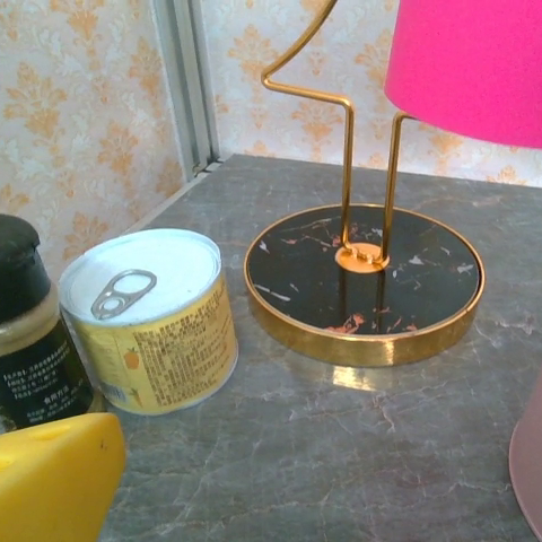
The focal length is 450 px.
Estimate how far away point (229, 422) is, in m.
0.213
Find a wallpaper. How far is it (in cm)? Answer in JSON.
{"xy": [73, 147], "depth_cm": 37.5}
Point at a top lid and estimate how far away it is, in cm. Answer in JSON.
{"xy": [8, 282], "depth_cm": 15.3}
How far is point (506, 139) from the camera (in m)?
0.124
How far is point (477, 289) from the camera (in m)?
0.266
